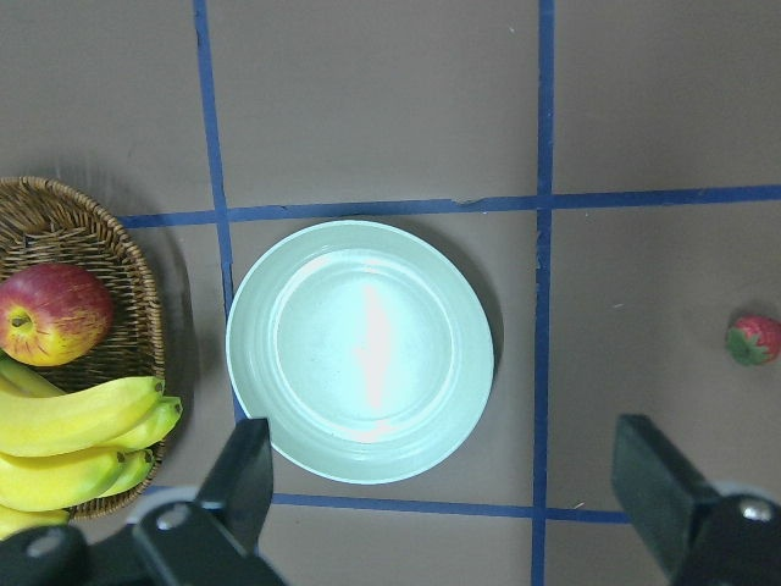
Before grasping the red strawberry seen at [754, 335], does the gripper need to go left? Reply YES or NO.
NO
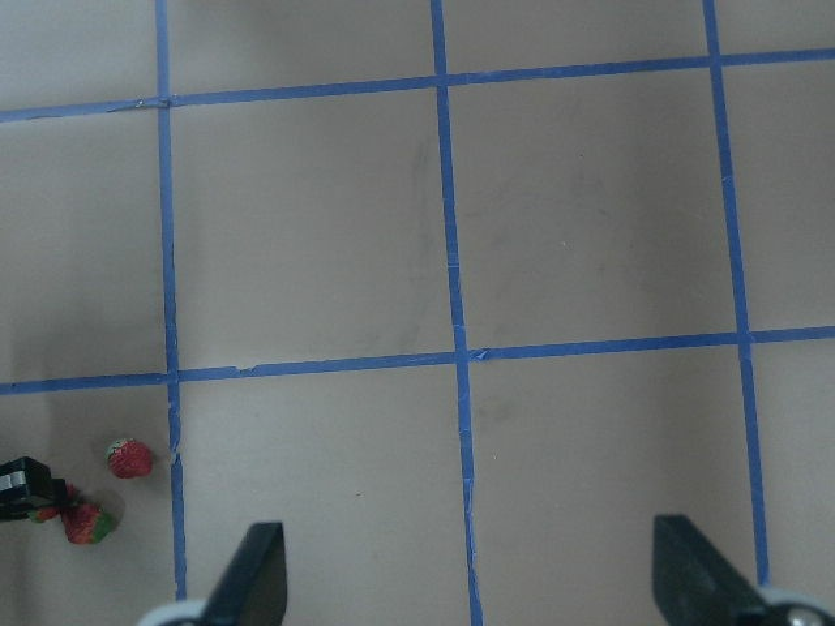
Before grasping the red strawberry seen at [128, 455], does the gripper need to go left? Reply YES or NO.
YES
